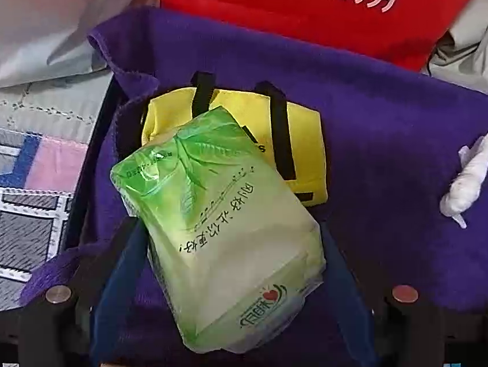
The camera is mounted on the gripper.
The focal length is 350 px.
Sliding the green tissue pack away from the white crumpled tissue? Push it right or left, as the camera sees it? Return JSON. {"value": "left"}
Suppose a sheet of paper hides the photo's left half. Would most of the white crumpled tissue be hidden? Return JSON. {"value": "no"}
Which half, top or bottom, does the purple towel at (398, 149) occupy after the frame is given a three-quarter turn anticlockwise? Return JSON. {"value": "bottom"}
